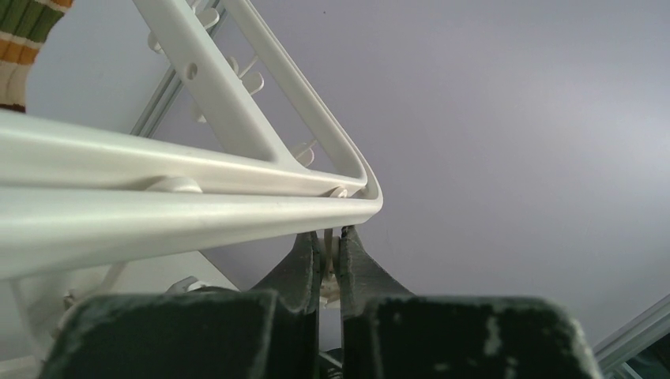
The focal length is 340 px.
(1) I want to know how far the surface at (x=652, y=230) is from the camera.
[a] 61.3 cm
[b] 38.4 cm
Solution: [a]
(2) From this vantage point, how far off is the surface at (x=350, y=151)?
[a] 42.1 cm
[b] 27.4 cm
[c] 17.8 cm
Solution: [c]
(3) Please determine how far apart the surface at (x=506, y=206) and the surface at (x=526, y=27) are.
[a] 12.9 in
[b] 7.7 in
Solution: [a]
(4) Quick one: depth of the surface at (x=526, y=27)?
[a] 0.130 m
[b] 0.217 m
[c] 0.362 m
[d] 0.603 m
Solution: [d]
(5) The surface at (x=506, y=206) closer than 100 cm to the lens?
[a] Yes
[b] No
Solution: [a]
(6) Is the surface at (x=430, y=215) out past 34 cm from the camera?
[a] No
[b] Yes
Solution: [b]
